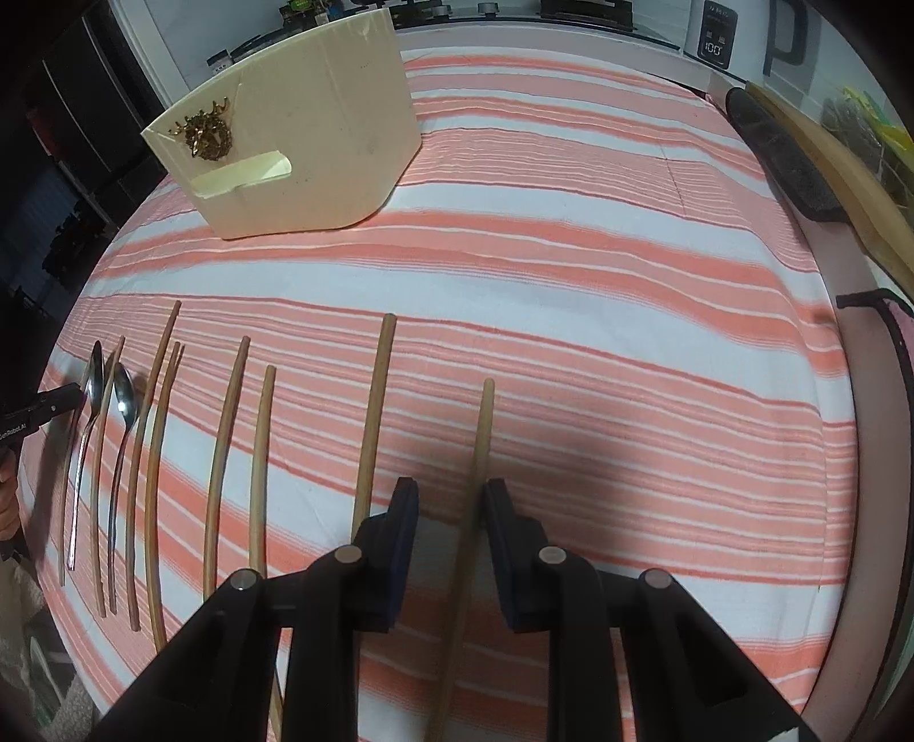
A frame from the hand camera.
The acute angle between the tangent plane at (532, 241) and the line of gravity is 90 deg.
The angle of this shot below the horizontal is 64 deg.
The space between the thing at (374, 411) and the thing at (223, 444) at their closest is 73mm.
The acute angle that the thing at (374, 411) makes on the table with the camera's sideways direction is 85 deg.
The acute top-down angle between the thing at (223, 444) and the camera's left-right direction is 85 deg.
